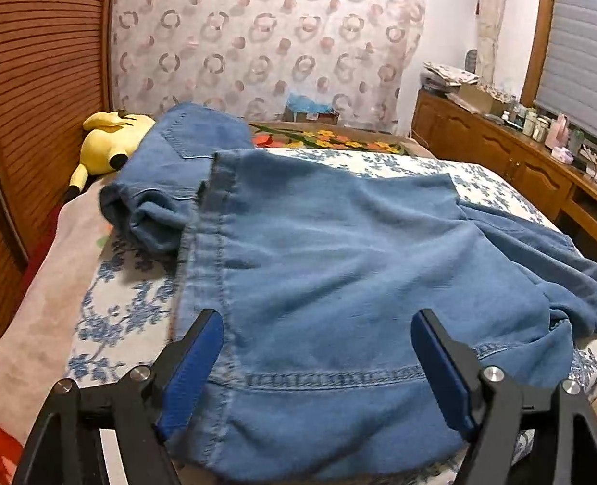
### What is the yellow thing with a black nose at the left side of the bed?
It looks like a yellow stuffed toy animal.

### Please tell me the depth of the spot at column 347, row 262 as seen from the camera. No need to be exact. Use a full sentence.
In this image, the depth of the spot at column 347, row 262 is roughly 21 cm.

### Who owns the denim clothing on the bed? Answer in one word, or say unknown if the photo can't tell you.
Unknown

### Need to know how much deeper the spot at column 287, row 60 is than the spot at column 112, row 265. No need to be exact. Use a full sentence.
How much farther the spot at column 287, row 60 is than the spot at column 112, row 265 from the camera: 147 cm.

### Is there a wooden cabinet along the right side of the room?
Yes, a brown wooden cabinet runs along the right side of the room.

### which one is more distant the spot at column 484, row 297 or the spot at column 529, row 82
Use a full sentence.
Of the spot at column 484, row 297 and the spot at column 529, row 82, the more remote from the camera is the spot at column 529, row 82.

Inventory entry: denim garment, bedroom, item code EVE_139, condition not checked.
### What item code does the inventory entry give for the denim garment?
The item code given for the denim garment is EVE_139.

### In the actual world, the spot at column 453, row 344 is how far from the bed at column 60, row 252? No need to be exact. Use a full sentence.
The estimated distance from the bed at column 60, row 252 to the spot at column 453, row 344 is 75 cm.

